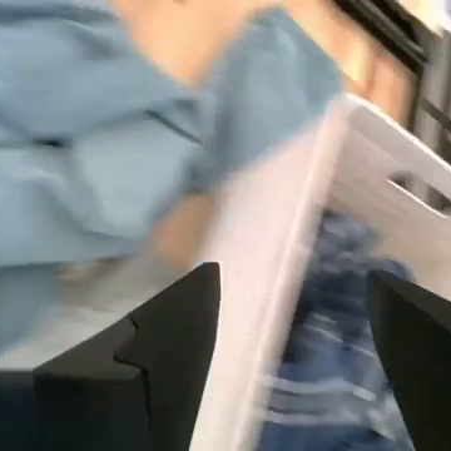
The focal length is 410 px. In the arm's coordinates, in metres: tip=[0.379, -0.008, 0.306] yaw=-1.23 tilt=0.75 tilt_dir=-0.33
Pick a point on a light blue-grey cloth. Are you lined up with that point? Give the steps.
Light blue-grey cloth: pixel (34, 142)
Going straight down, the gripper lands at: (93, 304)
Offset right in the picture: about -0.063 m
Offset up in the picture: about 0.105 m
Picture right, in the arm's axes = (cos(yaw), sin(yaw)) = (cos(-1.23), sin(-1.23)) = (0.334, -0.942)
Picture up, in the arm's axes = (-sin(yaw), cos(yaw)) = (0.942, 0.334)
Move = offset right * picture right + offset up * picture up = -0.063 * (0.334, -0.942) + 0.105 * (0.942, 0.334) = (0.078, 0.094) m
New position = tip + move = (0.379, -0.008) + (0.078, 0.094) = (0.457, 0.086) m
Length of the move = sqrt(0.078^2 + 0.094^2) = 0.122 m
Lined up (within 0.02 m)? 0.122 >= 0.02, so no
